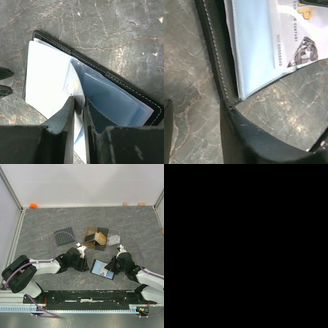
what's the real distance point (x=193, y=148) to the whitish credit card at (x=300, y=10)
No need to be exact. roughly 13 centimetres
Find the depth of point (x=247, y=107). No need to be exact. roughly 19 centimetres
please estimate depth for the whitish credit card at (x=300, y=10)
No need to be exact. roughly 19 centimetres
Depth to point (x=239, y=80), please. No need to be exact. roughly 17 centimetres
From the camera, how far is point (x=323, y=21)? No need to be exact. roughly 21 centimetres
